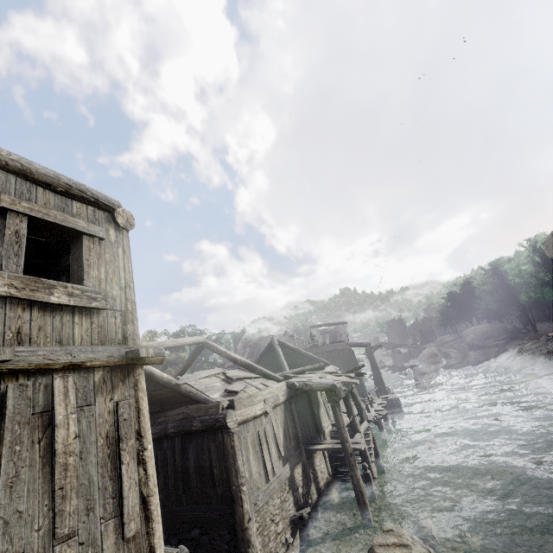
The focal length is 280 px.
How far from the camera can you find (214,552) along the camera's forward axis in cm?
800

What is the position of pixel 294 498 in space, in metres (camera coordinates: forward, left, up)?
(10.60, -0.68, -8.53)

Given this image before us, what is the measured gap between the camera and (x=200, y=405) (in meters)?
9.54

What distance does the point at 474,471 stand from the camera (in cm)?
1302

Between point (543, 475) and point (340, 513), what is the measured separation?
861cm

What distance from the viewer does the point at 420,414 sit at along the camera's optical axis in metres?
23.9

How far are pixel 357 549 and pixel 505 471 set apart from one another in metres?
7.81

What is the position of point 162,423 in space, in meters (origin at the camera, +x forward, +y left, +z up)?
(10.01, 4.14, -5.33)

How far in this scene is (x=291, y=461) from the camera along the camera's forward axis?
11328mm

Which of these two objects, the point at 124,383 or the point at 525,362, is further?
the point at 525,362

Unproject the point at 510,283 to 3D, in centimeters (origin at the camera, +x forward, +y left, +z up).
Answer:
(4178, -3532, -111)

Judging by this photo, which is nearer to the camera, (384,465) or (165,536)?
(165,536)

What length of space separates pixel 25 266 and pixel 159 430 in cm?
718

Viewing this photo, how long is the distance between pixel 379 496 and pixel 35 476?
1428 centimetres

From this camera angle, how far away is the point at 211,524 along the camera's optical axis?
27.1 ft

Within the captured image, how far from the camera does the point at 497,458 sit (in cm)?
1377

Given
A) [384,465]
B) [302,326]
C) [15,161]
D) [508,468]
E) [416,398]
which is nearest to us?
[15,161]

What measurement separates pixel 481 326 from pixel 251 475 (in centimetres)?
5623

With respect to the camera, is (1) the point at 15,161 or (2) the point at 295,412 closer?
(1) the point at 15,161

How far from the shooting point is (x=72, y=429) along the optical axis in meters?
3.33

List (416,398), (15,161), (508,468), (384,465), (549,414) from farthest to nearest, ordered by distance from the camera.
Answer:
1. (416,398)
2. (549,414)
3. (384,465)
4. (508,468)
5. (15,161)

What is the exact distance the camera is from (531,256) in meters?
32.3

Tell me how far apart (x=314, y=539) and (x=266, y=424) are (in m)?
4.51
